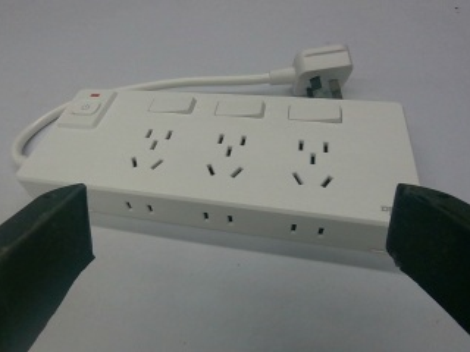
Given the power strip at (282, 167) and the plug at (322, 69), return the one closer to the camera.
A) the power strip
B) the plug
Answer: A
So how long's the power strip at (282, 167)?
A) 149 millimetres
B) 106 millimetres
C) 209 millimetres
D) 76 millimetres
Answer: C
